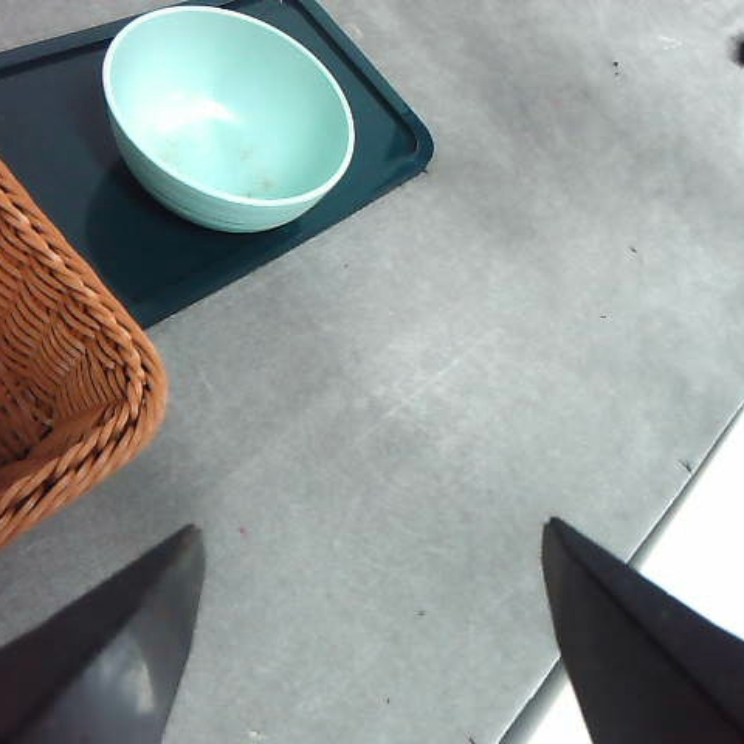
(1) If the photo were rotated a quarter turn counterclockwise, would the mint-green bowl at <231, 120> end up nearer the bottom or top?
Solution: bottom
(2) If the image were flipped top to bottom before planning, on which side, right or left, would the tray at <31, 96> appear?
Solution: left
